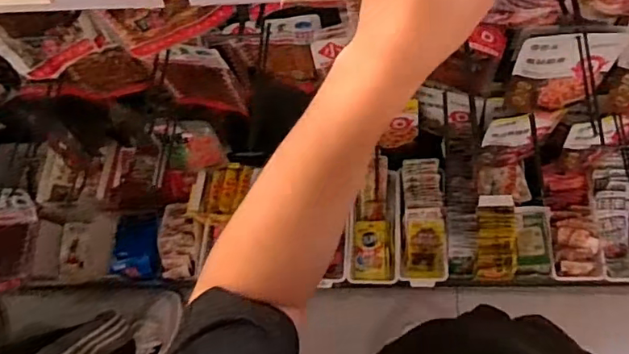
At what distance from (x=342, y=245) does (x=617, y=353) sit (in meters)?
0.87

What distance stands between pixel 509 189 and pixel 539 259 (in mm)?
179

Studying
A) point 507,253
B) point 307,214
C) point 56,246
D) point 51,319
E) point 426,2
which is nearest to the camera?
point 426,2

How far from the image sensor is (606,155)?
1.14 metres

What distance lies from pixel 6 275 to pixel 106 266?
22.2cm

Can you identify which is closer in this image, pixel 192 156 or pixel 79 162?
pixel 192 156

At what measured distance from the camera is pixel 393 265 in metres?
1.32

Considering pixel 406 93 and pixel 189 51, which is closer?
pixel 406 93

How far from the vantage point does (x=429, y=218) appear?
1294 millimetres

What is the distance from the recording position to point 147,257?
4.390ft

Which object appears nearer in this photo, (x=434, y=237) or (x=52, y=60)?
(x=52, y=60)

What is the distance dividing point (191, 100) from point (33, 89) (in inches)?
15.26

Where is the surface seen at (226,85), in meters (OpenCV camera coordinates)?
(-0.160, -0.175, 0.999)

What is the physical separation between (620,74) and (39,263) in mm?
1445

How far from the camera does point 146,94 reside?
117.0 centimetres

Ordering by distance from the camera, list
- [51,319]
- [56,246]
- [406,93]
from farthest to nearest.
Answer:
[51,319] → [56,246] → [406,93]

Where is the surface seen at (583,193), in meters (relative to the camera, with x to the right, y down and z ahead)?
(0.681, 0.040, 1.263)

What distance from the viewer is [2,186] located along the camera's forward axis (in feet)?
4.81

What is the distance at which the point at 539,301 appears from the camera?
1551 mm

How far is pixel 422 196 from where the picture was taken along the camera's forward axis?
129.4 cm

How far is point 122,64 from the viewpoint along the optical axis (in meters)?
1.08

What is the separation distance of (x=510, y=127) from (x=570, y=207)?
302mm

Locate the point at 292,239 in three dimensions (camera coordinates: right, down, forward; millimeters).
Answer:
(-13, 41, 365)
